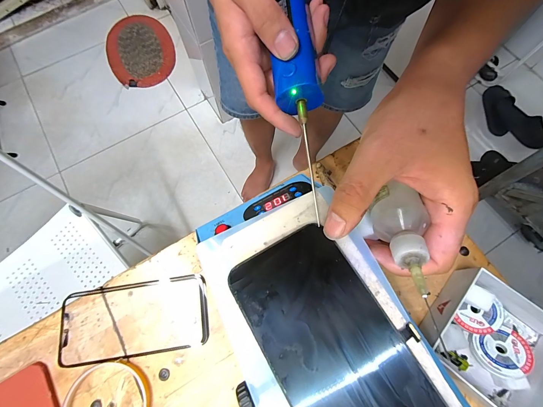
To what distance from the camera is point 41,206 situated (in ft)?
3.46

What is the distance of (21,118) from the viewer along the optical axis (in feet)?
3.81

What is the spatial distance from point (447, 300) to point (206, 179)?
3.198 feet

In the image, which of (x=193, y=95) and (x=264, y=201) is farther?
(x=193, y=95)

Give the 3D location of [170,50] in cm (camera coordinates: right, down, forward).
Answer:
(-50.1, -76.3, 132.8)

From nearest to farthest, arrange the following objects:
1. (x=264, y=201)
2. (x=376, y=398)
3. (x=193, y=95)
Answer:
(x=376, y=398) → (x=264, y=201) → (x=193, y=95)

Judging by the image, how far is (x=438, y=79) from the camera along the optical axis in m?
0.16

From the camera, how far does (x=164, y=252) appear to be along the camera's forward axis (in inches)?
12.46

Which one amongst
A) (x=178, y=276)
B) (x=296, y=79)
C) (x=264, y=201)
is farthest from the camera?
(x=178, y=276)

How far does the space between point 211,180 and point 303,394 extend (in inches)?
40.23

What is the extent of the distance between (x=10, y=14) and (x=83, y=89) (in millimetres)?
462

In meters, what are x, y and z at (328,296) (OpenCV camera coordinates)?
(0.036, 0.058, 0.167)

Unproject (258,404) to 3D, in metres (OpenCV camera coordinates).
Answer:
(-0.008, 0.118, 0.156)

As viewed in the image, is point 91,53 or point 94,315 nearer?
point 94,315

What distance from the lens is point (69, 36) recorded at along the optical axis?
1.30 meters

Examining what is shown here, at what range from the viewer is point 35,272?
1.952 ft

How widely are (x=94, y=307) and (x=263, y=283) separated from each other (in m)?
0.24

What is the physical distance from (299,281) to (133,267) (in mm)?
231

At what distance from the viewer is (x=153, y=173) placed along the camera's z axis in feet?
3.67

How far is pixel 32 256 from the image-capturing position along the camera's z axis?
1.987ft

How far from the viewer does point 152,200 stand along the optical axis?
3.550ft

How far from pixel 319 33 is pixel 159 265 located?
29.2 cm

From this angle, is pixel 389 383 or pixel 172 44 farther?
pixel 172 44
